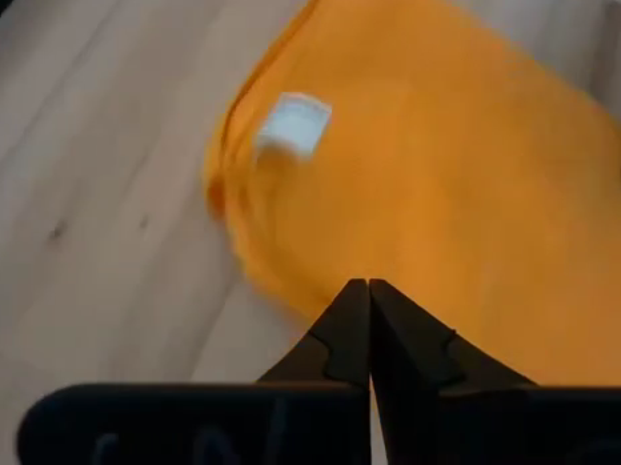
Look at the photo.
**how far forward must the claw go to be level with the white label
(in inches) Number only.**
3

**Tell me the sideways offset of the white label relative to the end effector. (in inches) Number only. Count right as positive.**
-1

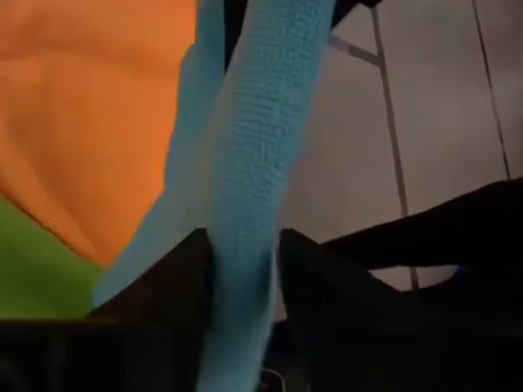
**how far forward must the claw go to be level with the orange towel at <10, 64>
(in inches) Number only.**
6

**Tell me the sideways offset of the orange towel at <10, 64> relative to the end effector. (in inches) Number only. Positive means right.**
-5

